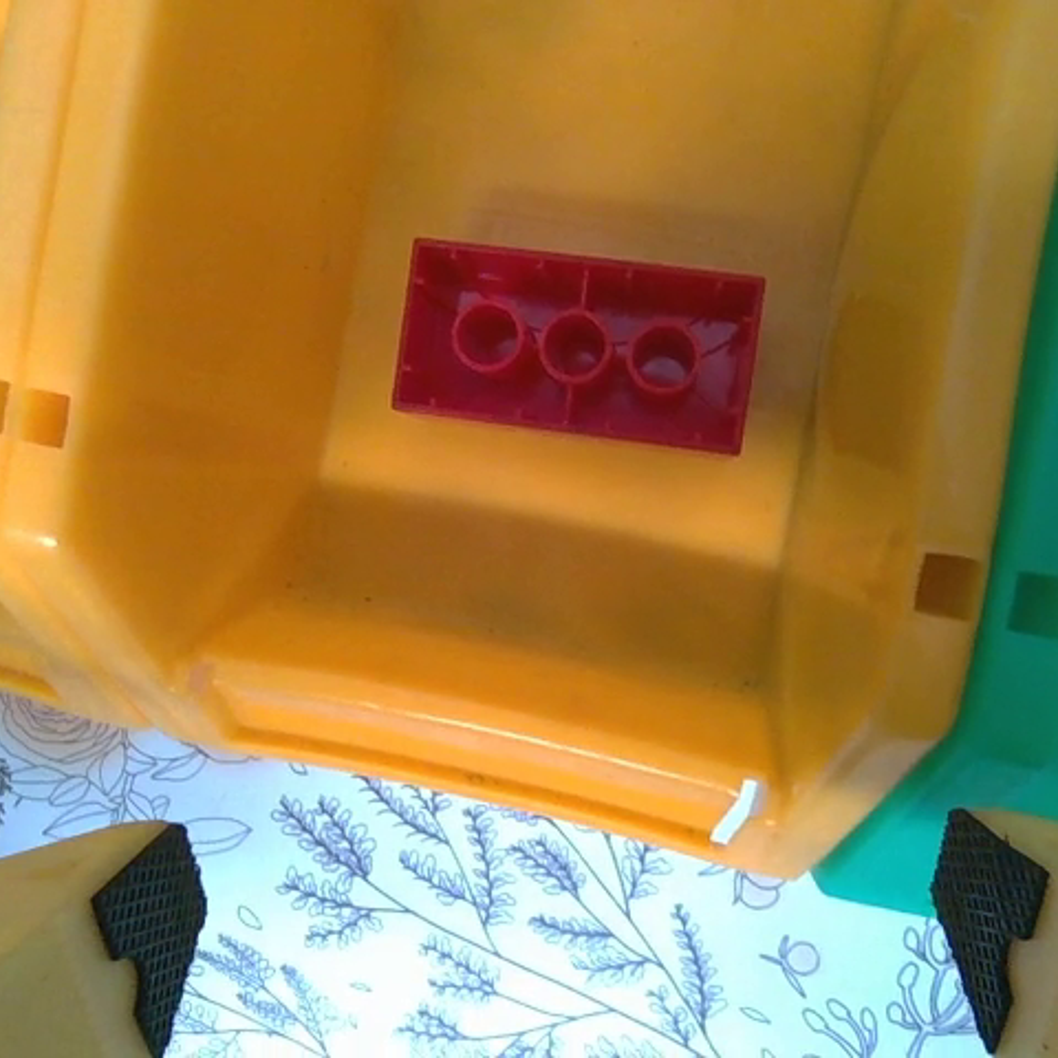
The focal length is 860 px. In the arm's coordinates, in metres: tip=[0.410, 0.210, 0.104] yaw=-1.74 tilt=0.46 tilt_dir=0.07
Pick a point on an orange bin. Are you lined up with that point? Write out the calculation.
Orange bin: pixel (508, 662)
Going straight down, the gripper lands at: (598, 753)
Offset right in the picture ≈ -0.016 m
Offset up in the picture ≈ 0.012 m
Picture right, in the arm's axes = (cos(yaw), sin(yaw)) = (cos(-1.74), sin(-1.74)) = (-0.168, -0.986)
Picture up, in the arm's axes = (-sin(yaw), cos(yaw)) = (0.986, -0.168)
Move = offset right × picture right + offset up × picture up = -0.016 × (-0.168, -0.986) + 0.012 × (0.986, -0.168) = (0.015, 0.014) m
New position = tip + move = (0.410, 0.210) + (0.015, 0.014) = (0.425, 0.224) m
Length of the move = √(0.015² + 0.014²) = 0.021 m
Lined up (within 0.02 m)? 0.021 ≥ 0.02, so no
